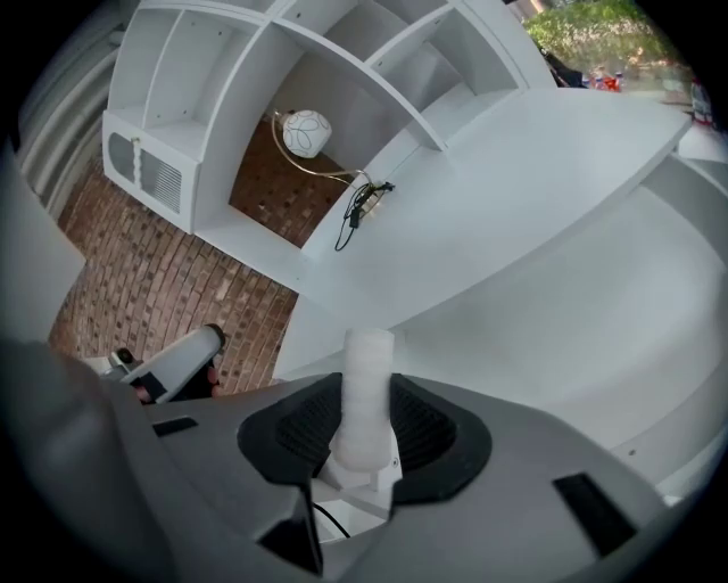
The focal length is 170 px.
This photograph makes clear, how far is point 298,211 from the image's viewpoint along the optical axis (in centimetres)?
91.6

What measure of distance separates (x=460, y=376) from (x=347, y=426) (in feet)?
0.650

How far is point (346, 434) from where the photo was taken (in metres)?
0.097

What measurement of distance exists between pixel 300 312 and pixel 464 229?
52.3 cm

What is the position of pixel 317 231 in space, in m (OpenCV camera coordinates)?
(-0.222, -0.270, 0.755)

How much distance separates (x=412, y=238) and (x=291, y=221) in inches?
34.50

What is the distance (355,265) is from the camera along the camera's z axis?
38.0 centimetres

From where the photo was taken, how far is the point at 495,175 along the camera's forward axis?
6.72 inches

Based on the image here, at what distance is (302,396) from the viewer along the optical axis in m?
0.075

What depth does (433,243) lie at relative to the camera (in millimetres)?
213

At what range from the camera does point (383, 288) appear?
0.251 meters

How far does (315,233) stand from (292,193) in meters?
0.385

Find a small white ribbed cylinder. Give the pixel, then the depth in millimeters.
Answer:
[366, 397], 101 millimeters

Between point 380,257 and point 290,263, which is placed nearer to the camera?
point 380,257

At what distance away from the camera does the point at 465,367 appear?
22.1 centimetres

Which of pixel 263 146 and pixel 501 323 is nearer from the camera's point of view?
pixel 501 323

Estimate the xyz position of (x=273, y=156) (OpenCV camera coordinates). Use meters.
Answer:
(-0.550, -0.795, 0.797)

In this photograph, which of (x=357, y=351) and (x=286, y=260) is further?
(x=286, y=260)
